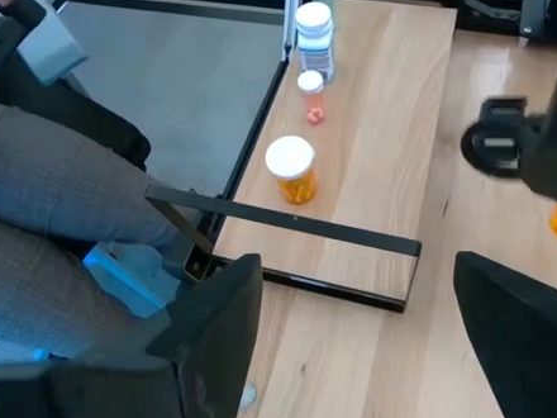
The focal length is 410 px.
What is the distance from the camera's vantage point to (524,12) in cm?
51.6

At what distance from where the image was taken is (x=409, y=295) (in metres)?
0.412

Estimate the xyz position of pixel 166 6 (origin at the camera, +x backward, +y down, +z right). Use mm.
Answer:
(-2162, -1051, -574)

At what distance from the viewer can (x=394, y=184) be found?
422 mm

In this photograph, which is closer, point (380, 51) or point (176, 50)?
point (380, 51)

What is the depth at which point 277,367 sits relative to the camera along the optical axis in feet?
1.347

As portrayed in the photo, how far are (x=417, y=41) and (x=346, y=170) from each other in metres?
0.214

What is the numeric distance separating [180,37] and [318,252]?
1.929 m

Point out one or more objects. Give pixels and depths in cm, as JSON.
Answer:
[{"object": "tiny pink-and-white bottle", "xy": [312, 98], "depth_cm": 43.9}, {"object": "blue label", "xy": [314, 39], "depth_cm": 44.3}]

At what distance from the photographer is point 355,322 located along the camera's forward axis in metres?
0.413

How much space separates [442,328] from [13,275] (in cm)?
54.7

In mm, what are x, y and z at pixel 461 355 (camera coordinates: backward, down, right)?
(-377, 141, 177)

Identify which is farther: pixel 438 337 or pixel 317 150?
pixel 317 150

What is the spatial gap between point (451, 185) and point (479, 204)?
0.125ft

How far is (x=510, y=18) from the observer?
1.698 feet

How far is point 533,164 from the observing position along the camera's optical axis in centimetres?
18.3

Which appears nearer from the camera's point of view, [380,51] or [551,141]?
[551,141]

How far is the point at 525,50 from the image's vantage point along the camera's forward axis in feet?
1.698
